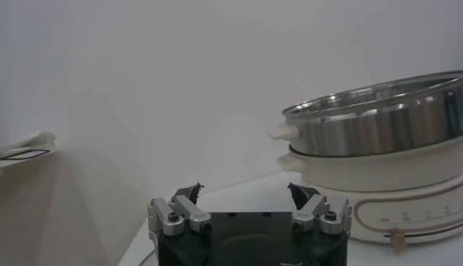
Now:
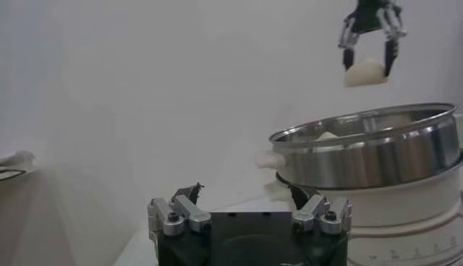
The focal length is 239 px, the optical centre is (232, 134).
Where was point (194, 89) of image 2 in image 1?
[205, 68]
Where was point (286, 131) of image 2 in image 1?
[298, 106]
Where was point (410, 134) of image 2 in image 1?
[424, 99]
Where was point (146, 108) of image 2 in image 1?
[159, 88]
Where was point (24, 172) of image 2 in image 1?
[48, 151]
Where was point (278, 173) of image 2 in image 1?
[291, 146]
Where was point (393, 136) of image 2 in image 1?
[406, 102]
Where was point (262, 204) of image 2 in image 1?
[275, 179]
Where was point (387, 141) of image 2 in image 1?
[400, 107]
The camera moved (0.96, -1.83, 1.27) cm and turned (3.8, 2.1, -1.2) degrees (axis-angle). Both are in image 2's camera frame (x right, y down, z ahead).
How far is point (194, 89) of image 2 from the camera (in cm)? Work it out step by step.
Match in image 1: (205, 68)
Lens distortion: small
Corrected for the turn = (205, 68) rotated by (-3.8, -2.1, 1.2) degrees = (198, 84)
Disparity in y = 84 - 89 = -5 px, too small to triangulate
Depth by eye ≈ 68.8 cm
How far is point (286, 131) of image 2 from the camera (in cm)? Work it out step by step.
Match in image 1: (298, 106)
Lens distortion: small
Corrected for the turn = (298, 106) rotated by (-3.8, -2.1, 1.2) degrees = (289, 123)
Disparity in y = 123 - 131 = -8 px, too small to triangulate
Depth by eye ≈ 51.5 cm
